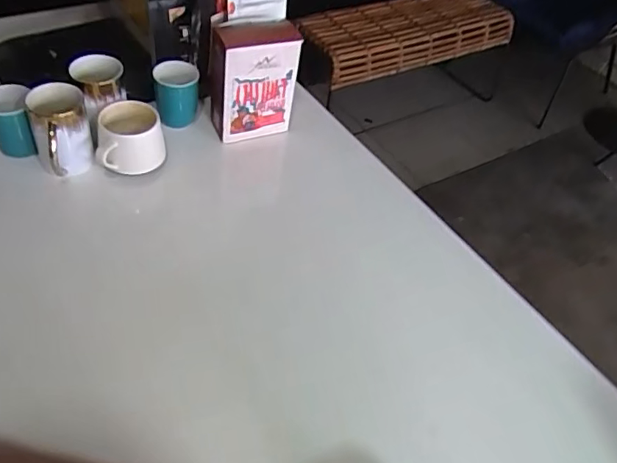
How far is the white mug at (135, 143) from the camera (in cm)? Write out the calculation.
Edges: (131, 100), (131, 176)
Real size ≈ 10.3 cm
Apparent size = 176 − 100 = 76 px
Focal length ≈ 540 px
Distance = focal length × real size ÷ apparent size = 540 × 10.3 ÷ 76 = 73.2 cm
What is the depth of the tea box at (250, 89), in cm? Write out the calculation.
Edges: (254, 22), (254, 138)
Real size ≈ 17.0 cm
Apparent size = 138 − 22 = 116 px
Distance = focal length × real size ÷ apparent size = 540 × 17.0 ÷ 116 = 79.1 cm
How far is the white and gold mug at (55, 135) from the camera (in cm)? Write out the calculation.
Edges: (49, 82), (71, 177)
Real size ≈ 12.8 cm
Apparent size = √((71 − 49)² + (177 − 82)²) = 98 px
Distance = focal length × real size ÷ apparent size = 540 × 12.8 ÷ 98 = 70.5 cm
